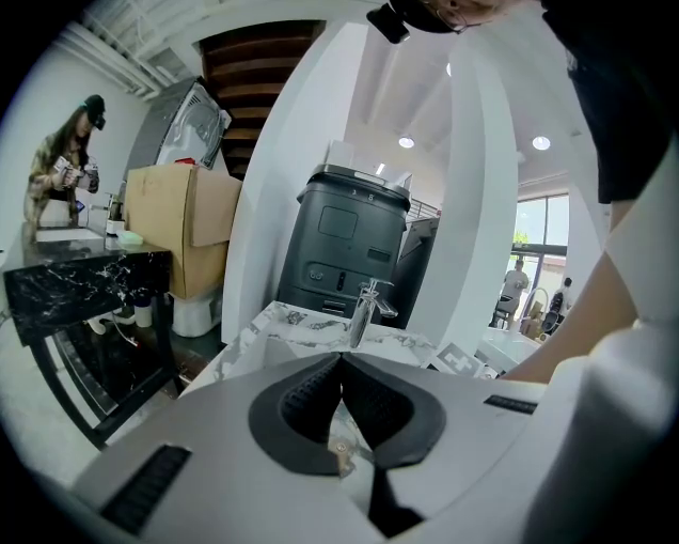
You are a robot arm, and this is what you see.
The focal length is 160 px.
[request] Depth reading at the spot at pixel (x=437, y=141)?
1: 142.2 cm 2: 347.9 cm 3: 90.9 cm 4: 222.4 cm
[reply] 2
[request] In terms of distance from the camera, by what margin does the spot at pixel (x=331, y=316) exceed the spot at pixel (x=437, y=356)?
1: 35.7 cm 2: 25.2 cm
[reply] 2
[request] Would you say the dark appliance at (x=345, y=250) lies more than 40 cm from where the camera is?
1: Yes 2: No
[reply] 1
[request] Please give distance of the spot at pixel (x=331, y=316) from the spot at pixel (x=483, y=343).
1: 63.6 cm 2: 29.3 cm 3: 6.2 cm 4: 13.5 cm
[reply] 1
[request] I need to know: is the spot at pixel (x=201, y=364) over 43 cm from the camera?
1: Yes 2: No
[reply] 1
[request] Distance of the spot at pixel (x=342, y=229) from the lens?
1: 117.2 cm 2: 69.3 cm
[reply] 2
